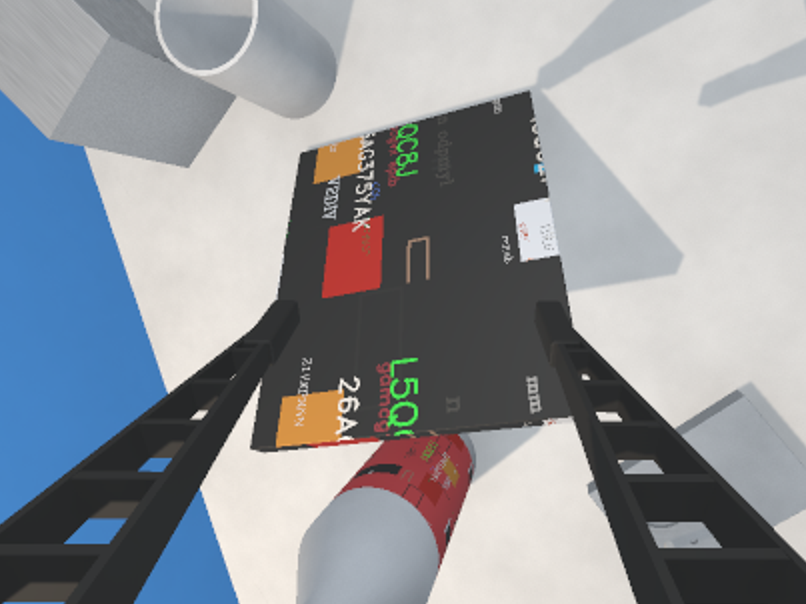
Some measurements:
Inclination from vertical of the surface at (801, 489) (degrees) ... 90°
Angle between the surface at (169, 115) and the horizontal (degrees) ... 90°
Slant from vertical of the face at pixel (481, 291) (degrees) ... 57°
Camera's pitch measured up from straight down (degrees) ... 20°
